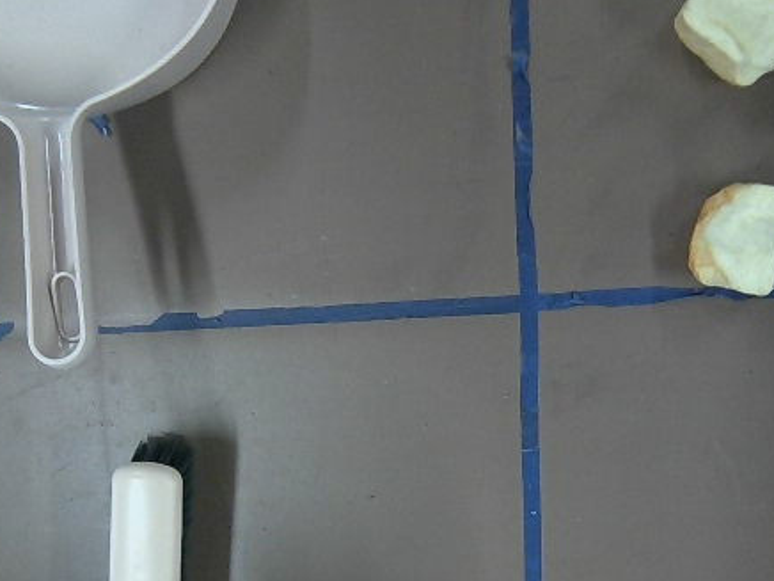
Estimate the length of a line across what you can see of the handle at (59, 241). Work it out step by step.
True size: about 2.9 cm
Edge pixels: (26, 244), (85, 240)
Size in the image = sqrt((85 - 26)^2 + (244 - 240)^2) = 59 px
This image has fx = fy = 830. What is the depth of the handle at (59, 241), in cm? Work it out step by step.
Depth = focal length * true size / size in the image = 830 * 2.9 / 59 = 40.8 cm
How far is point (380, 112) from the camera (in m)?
0.454
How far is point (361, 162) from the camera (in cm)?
45.9
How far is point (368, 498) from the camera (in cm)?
48.9
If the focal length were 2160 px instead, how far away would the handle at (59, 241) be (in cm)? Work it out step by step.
Depth = focal length * true size / size in the image = 2160 * 2.9 / 59 = 106.2 cm
